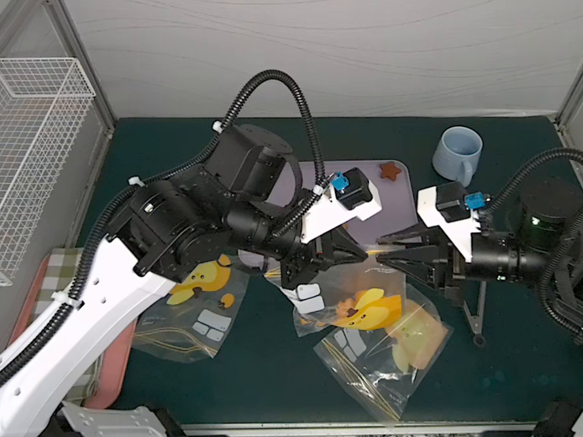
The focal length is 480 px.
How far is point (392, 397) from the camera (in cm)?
80.9
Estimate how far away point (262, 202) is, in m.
0.48
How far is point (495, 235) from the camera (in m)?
0.54
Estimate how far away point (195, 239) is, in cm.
41.0
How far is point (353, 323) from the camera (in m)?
0.67
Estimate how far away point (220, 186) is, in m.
0.48
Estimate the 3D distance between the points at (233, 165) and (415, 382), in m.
0.57
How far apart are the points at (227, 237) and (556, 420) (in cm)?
55.5
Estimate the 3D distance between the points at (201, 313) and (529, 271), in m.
0.60
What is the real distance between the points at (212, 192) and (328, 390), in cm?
50.4
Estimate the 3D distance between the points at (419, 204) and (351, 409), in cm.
48.0
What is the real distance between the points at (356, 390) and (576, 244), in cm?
48.1
